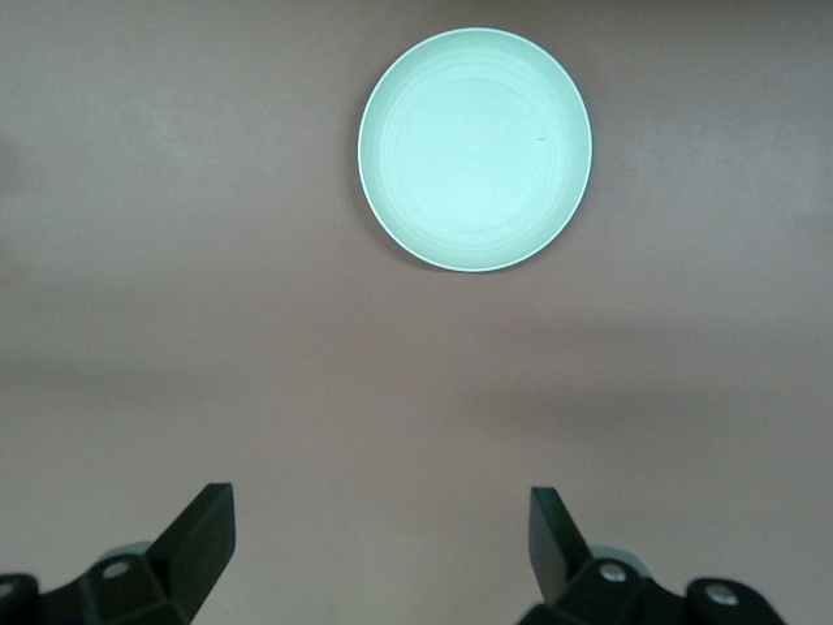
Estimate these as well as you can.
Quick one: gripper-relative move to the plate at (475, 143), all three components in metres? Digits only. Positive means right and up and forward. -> +0.070, +0.189, +0.361
